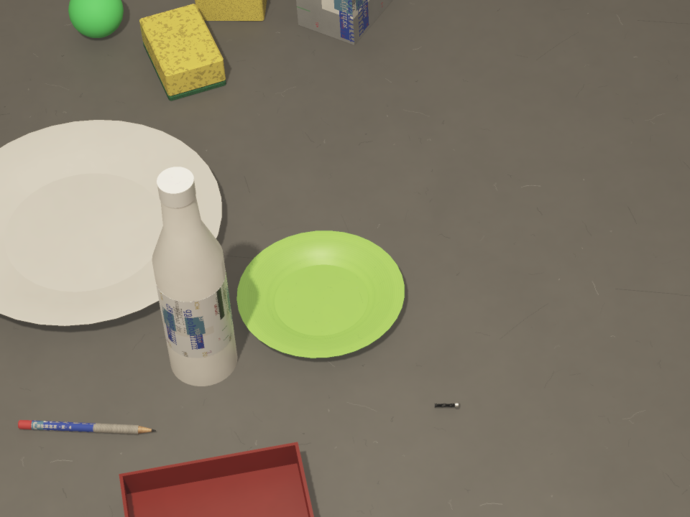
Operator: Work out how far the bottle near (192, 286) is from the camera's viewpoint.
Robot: 5.3 feet
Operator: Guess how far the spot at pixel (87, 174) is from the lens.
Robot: 6.2 feet
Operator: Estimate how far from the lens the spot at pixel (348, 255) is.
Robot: 5.9 feet
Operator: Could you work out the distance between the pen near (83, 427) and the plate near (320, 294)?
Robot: 0.8 feet
